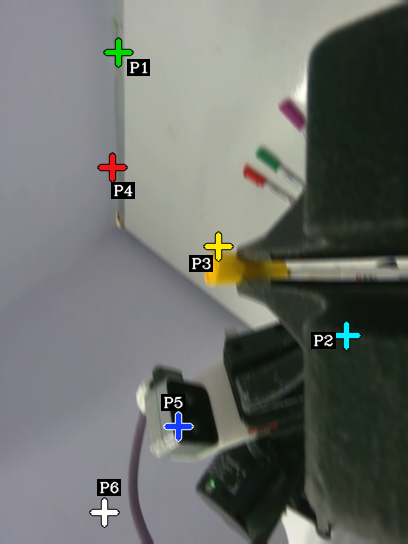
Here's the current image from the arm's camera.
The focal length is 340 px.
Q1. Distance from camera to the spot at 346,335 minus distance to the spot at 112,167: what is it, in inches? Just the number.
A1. -28.7

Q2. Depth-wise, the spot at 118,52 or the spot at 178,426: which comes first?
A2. spot at 178,426

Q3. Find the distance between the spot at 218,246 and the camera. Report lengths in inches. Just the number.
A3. 27.7

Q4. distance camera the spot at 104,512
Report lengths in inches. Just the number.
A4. 24.0

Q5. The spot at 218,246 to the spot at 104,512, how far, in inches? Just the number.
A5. 21.6

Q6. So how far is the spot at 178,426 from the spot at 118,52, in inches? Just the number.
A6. 23.2

